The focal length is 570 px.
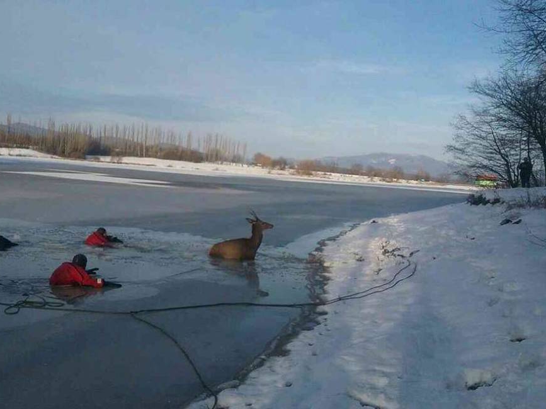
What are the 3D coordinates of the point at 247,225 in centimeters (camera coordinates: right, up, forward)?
(-95, -78, 2099)

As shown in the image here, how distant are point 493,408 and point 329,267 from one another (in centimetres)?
915

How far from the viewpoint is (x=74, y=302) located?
918cm

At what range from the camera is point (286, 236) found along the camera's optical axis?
19.0 metres

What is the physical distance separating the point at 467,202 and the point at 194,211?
39.3ft

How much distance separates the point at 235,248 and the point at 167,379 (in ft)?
25.6

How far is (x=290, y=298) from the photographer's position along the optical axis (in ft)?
34.3

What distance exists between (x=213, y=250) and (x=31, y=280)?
4742mm

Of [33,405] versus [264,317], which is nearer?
[33,405]

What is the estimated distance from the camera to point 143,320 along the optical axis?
27.4ft

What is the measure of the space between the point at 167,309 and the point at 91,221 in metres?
11.2

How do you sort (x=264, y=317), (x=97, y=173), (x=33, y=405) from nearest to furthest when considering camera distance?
(x=33, y=405)
(x=264, y=317)
(x=97, y=173)

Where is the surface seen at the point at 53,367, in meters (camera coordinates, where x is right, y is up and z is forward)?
(-2.41, -1.80, 6.30)

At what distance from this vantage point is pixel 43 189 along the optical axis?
103 feet

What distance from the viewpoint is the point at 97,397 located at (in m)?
5.54

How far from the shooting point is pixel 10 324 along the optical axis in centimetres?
782

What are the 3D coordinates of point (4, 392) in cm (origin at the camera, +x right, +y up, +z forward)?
(-260, -182, 556)

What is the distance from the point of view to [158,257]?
13.6 meters

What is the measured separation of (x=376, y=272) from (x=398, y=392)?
7.41 meters

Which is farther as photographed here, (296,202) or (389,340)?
(296,202)

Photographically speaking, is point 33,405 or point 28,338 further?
point 28,338

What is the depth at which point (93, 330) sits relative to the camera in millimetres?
7761

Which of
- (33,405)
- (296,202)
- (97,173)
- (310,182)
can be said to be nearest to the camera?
(33,405)
